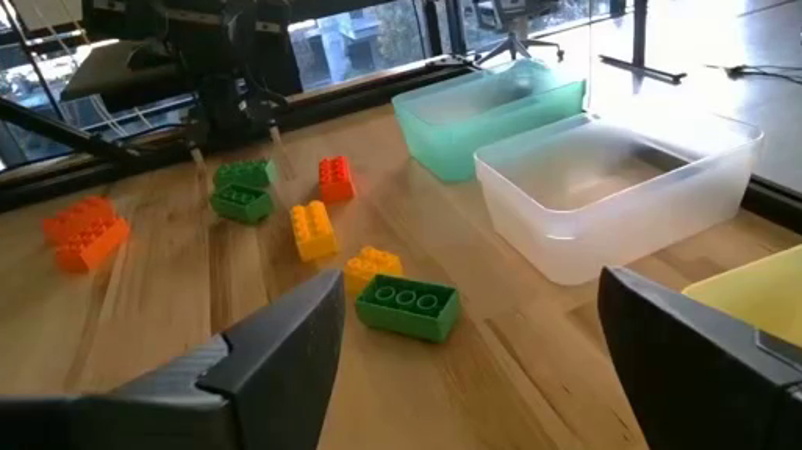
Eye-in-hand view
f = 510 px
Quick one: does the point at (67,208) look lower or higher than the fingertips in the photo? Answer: higher
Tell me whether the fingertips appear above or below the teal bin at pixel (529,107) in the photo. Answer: below
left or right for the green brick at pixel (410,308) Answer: left
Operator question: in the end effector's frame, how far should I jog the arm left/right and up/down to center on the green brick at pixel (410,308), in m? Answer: 0.023 m left and 0.125 m down
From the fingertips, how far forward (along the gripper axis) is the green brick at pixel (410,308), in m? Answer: approx. 0.188 m
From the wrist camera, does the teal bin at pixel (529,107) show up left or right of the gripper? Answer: right
